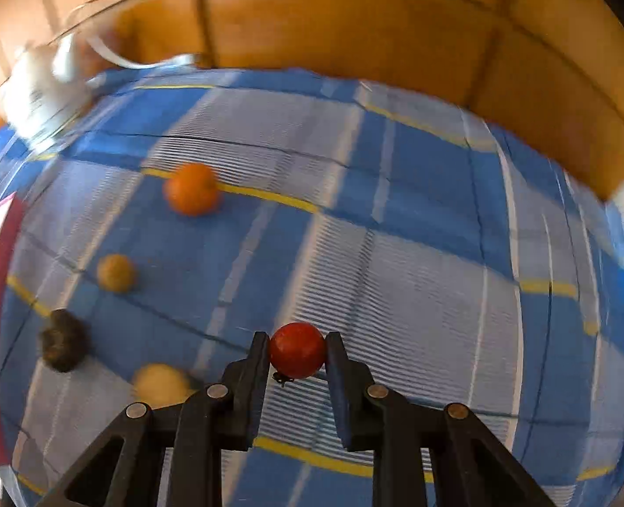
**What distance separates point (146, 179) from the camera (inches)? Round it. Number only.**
8

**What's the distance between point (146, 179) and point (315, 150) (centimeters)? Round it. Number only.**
15

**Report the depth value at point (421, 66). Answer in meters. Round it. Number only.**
0.27

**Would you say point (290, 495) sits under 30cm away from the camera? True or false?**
true

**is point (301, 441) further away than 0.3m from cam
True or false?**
false

